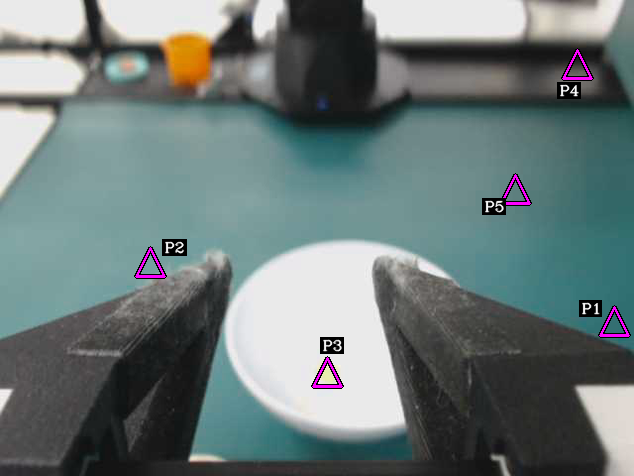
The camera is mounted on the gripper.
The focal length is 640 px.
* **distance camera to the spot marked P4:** 858 mm
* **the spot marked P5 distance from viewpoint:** 624 mm
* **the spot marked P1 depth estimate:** 485 mm
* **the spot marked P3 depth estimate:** 423 mm
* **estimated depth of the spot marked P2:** 542 mm
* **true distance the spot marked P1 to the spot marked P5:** 181 mm
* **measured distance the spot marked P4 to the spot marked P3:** 643 mm
